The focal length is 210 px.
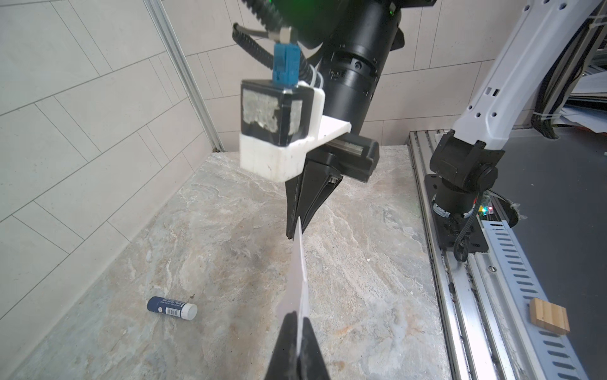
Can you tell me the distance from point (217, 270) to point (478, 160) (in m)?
0.501

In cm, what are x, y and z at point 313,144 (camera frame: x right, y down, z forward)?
(1.2, -3.1, 12.4)

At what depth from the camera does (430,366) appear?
0.281 m

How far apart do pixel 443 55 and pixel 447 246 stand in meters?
0.459

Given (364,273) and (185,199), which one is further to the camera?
(185,199)

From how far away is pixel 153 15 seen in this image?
0.622 m

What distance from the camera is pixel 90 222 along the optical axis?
20.37 inches

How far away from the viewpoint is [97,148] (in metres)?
0.522

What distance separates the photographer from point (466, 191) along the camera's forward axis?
363 millimetres

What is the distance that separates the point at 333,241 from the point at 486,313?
0.828 ft

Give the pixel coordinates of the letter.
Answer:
[297, 273]

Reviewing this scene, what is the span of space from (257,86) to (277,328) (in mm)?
353

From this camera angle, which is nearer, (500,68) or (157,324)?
(500,68)

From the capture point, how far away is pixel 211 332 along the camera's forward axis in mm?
369

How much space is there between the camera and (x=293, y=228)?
20.9 cm

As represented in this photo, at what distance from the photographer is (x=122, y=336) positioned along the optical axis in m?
0.396

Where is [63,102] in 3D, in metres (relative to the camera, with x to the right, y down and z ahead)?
(-0.500, -0.205, 0.462)

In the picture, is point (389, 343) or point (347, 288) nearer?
point (389, 343)
